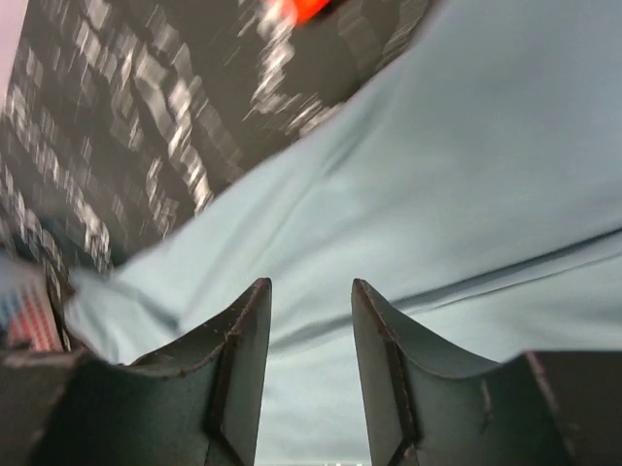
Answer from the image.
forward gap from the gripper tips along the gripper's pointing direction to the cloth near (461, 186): 6.6 cm
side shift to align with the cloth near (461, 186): right 7.9 cm
